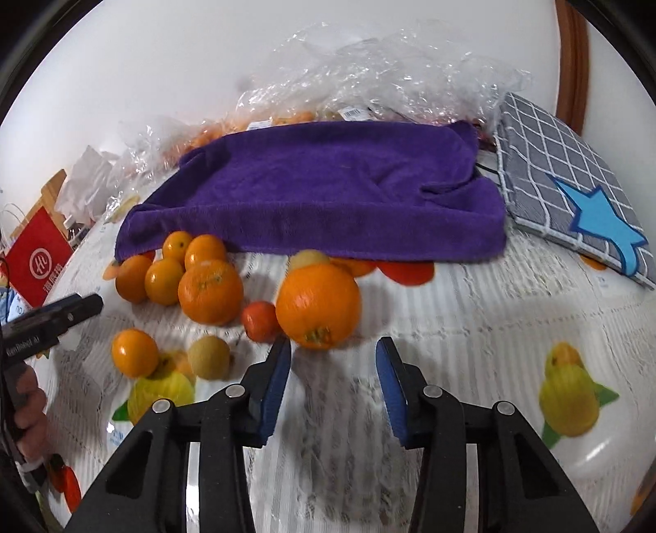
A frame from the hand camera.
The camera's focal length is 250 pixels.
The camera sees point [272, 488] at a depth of 0.08 m.
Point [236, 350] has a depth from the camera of 0.14 m.
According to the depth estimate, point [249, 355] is 0.13 m from the camera.
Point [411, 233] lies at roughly 0.15 m from the camera.
